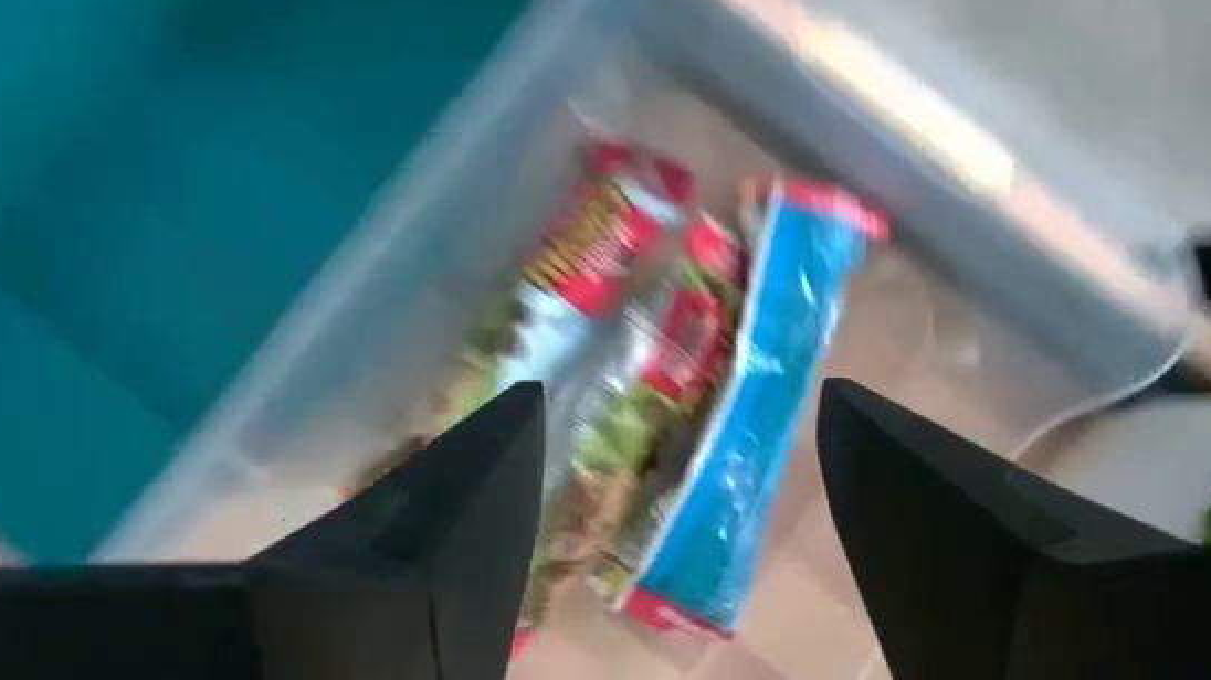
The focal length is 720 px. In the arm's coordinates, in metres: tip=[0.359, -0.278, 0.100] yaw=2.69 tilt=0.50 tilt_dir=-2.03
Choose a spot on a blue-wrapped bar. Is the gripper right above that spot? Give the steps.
Blue-wrapped bar: pixel (748, 398)
Going straight down, the gripper lands at: (659, 396)
Offset right in the image ≈ 0.021 m
Offset up in the image ≈ -0.001 m
Image right, in the arm's axes = (cos(yaw), sin(yaw)) = (cos(2.69), sin(2.69)) = (-0.900, 0.436)
Image up, in the arm's axes = (-sin(yaw), cos(yaw)) = (-0.436, -0.900)
Move = offset right × image right + offset up × image up = 0.021 × (-0.900, 0.436) + (-0.001) × (-0.436, -0.900) = (-0.018, 0.010) m
New position = tip + move = (0.359, -0.278) + (-0.018, 0.010) = (0.341, -0.268) m
Length of the move = √((-0.018)² + 0.010²) = 0.021 m
Lined up (within 0.02 m)? 0.021 ≥ 0.02, so no
